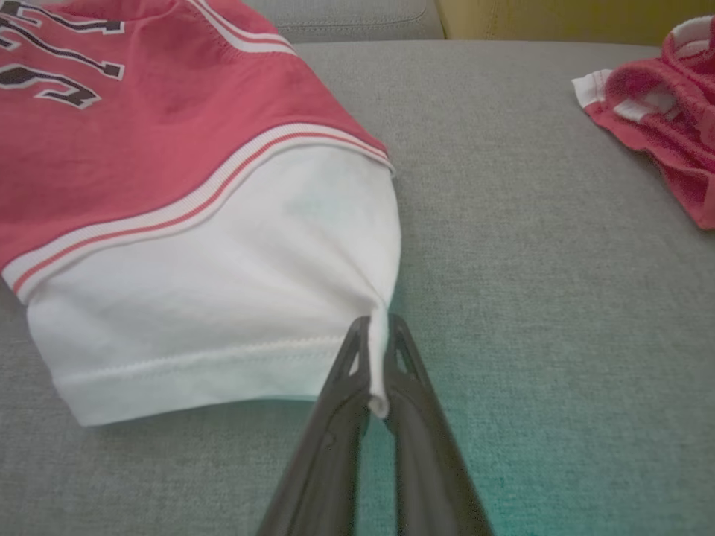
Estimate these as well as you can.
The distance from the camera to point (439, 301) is 14.4 cm.
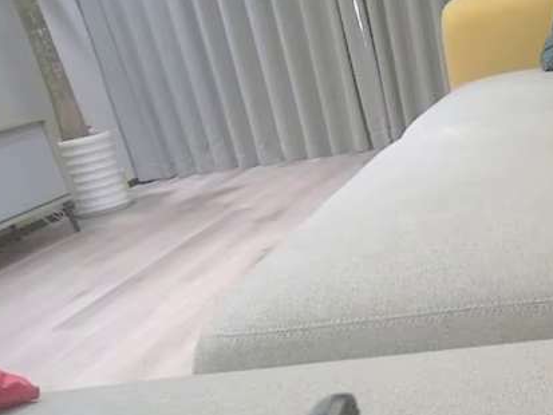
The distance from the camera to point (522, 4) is 262.4 cm.
